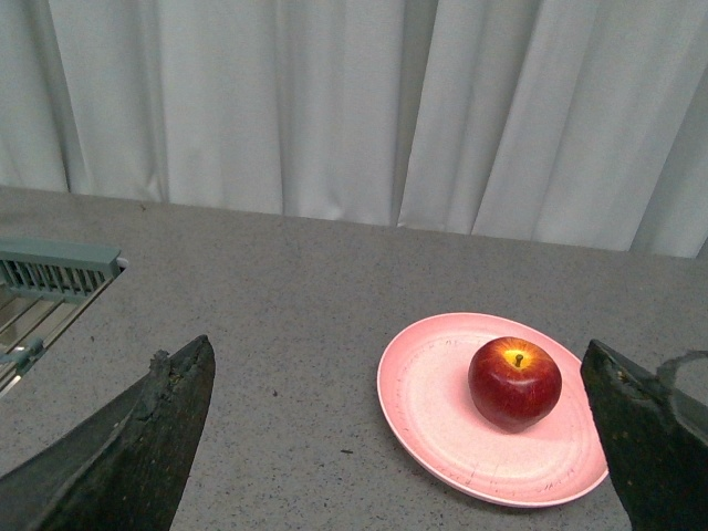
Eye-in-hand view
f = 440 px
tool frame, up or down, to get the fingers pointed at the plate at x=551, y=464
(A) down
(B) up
A

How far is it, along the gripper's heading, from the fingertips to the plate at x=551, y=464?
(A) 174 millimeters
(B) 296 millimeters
A

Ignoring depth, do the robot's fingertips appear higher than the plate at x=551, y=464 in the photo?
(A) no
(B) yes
B

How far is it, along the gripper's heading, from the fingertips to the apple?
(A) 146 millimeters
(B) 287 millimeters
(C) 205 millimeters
C

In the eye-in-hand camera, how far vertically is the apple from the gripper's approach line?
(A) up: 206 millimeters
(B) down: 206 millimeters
B

